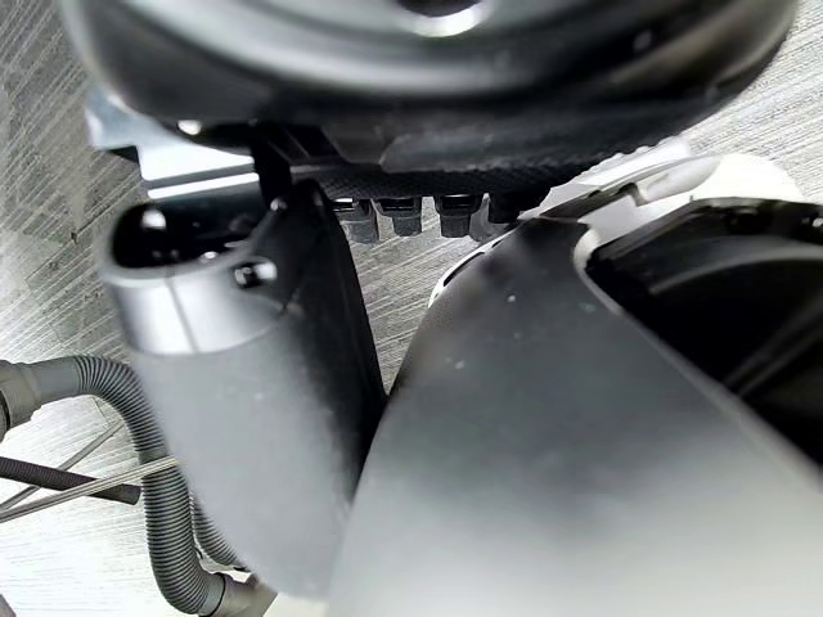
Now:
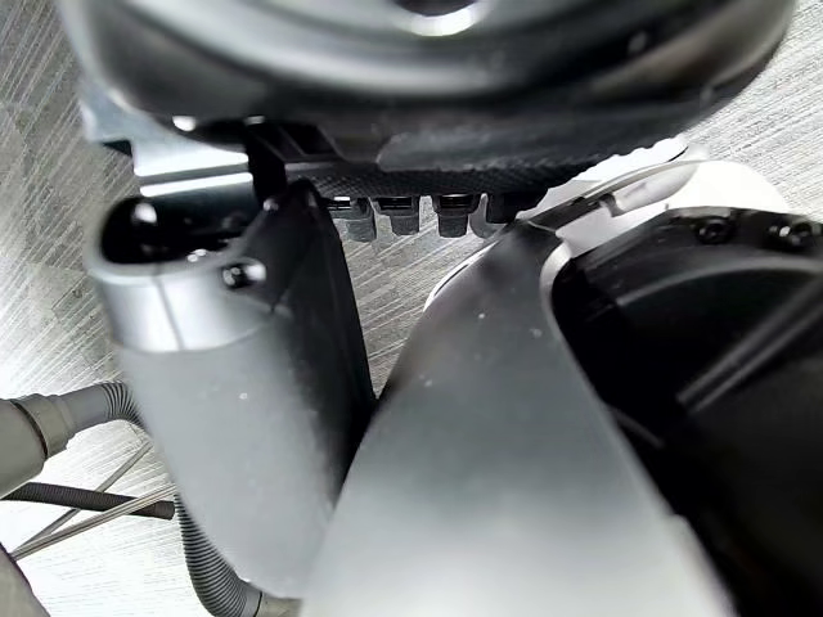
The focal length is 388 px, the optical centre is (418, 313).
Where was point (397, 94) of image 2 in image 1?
on the gripper
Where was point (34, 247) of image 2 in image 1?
[12, 214]
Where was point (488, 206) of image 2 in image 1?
on the gripper
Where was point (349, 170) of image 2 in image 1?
on the gripper
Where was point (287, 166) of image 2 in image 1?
on the gripper
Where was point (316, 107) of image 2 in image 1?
on the gripper
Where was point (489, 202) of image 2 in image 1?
on the gripper
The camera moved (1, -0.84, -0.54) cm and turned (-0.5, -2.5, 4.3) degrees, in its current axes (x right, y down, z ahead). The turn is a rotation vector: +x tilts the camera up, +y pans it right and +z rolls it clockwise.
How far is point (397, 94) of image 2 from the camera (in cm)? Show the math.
Same point in image 1: it moves with the camera, so can't triangulate
Depth ≈ 4.3 cm
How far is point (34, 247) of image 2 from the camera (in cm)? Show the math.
Same point in image 1: (12, 214)
Lens distortion: small
Corrected for the turn = (12, 214) rotated by (0.5, 2.5, -4.3) degrees = (39, 244)
Shift in x = 39 - 34 = 5 px, too small to triangulate
Depth ≈ 87.4 cm
